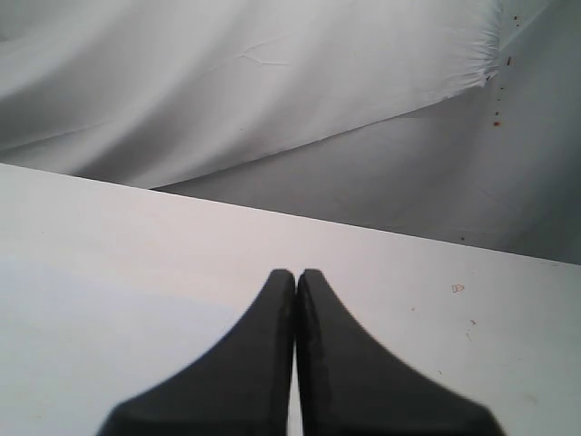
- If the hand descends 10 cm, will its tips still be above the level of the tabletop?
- Yes
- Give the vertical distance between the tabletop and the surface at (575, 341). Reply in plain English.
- Measured up from the tabletop, the surface at (575, 341) is at 0.0 cm.
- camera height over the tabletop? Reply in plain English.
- The lens's height over the tabletop is 30.0 cm.
